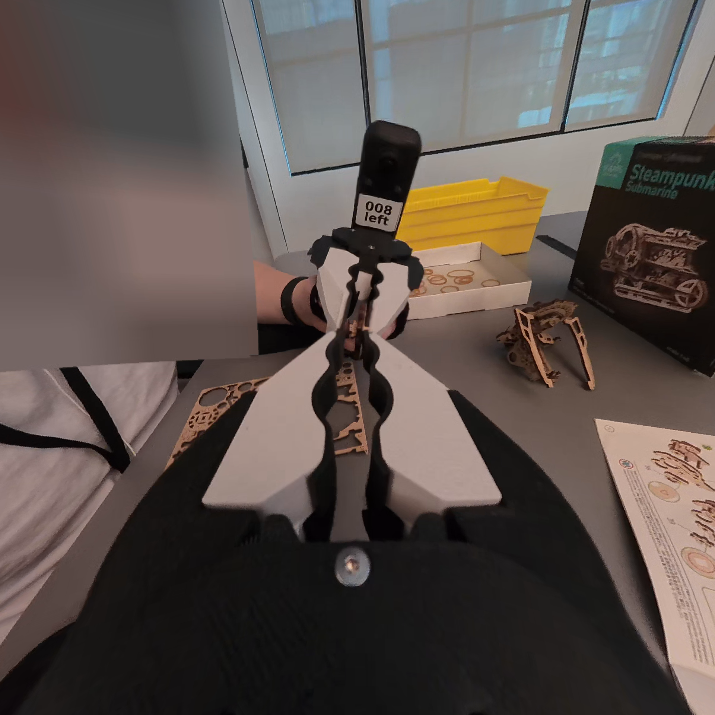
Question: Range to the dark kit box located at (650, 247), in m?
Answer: ~0.296 m

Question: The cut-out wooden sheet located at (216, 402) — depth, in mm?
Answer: ~336 mm

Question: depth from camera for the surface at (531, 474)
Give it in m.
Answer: ~0.069 m

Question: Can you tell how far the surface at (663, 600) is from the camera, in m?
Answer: ~0.151 m

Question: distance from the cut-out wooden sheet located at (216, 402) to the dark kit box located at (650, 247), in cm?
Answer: ~47.5 cm

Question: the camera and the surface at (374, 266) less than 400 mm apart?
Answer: Yes

